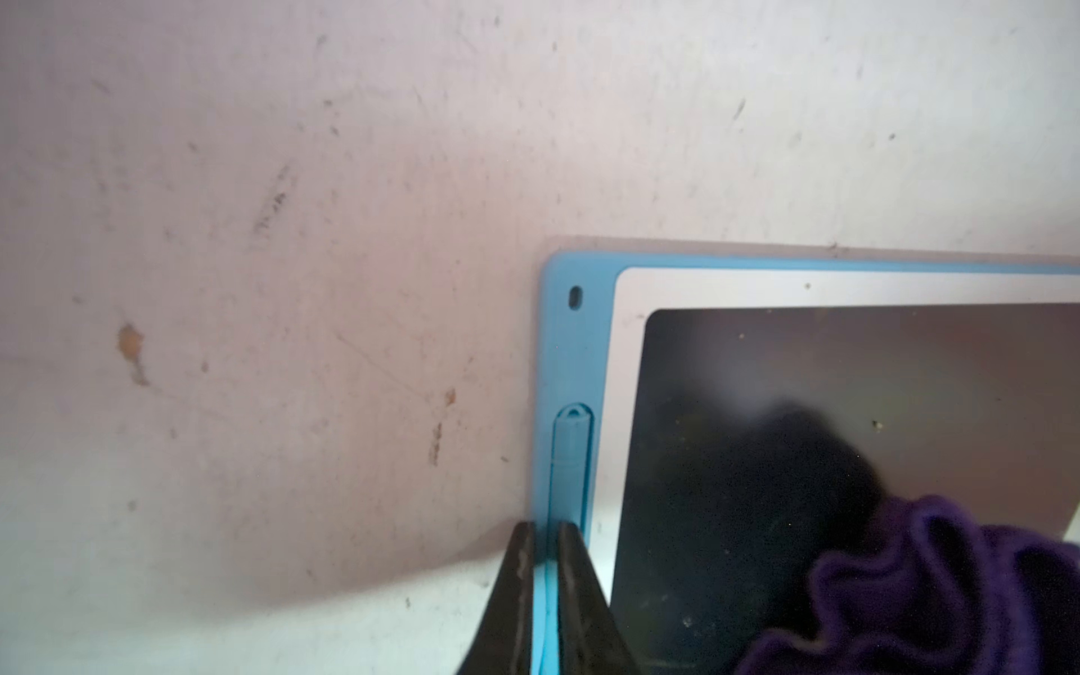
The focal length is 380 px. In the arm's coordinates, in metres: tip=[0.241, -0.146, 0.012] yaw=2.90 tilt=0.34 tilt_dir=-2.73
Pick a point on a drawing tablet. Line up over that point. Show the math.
Drawing tablet: at (877, 362)
Going straight down, the gripper lands at: (539, 544)
Offset right in the picture ~ 0.096 m
Offset up in the picture ~ 0.038 m
Picture right, in the arm's axes = (cos(yaw), sin(yaw)) = (cos(2.90), sin(2.90)) = (-0.971, 0.239)
Picture up, in the arm's axes = (-sin(yaw), cos(yaw)) = (-0.239, -0.971)
Move = offset right * picture right + offset up * picture up = 0.096 * (-0.971, 0.239) + 0.038 * (-0.239, -0.971) = (-0.102, -0.014) m
Target = tip + move = (0.241, -0.146) + (-0.102, -0.014) = (0.139, -0.160) m
Distance to move = sqrt((-0.102)**2 + (-0.014)**2) = 0.103 m
Lined up already (within 0.02 m)? 0.103 >= 0.02, so no
